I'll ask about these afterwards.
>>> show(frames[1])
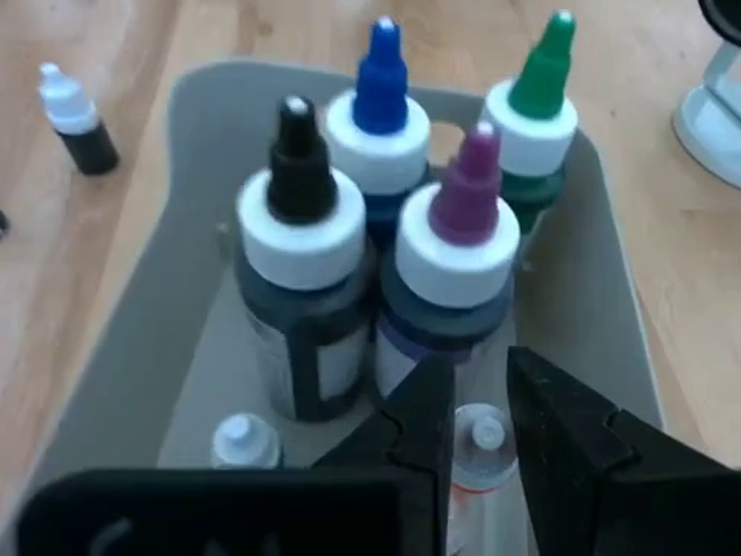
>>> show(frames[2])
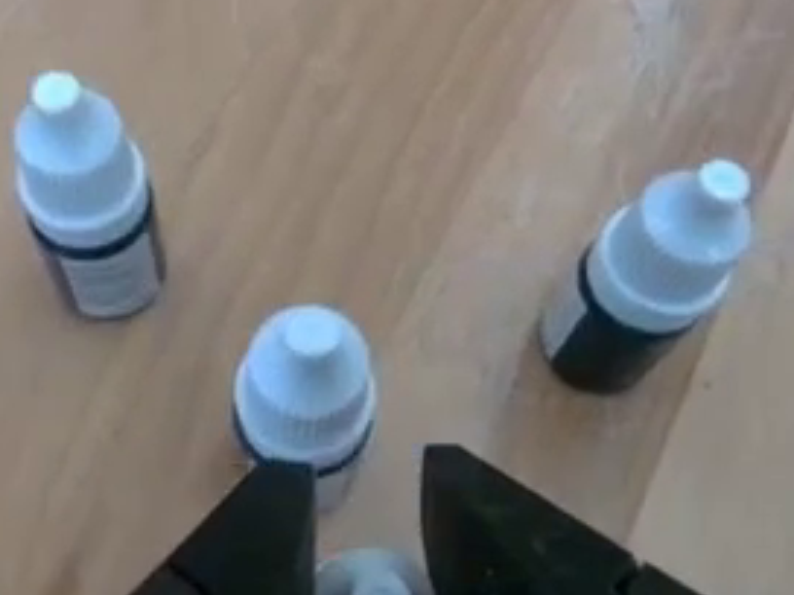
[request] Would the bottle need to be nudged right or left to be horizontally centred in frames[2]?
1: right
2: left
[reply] 1
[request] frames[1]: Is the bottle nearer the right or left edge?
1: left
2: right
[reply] 1
